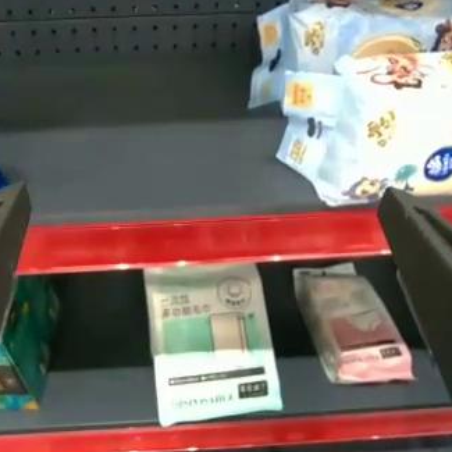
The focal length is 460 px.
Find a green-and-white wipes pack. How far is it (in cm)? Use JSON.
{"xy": [209, 326], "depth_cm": 63.8}
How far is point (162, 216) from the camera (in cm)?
35.8
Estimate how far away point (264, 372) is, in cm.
62.8
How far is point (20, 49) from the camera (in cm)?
54.8
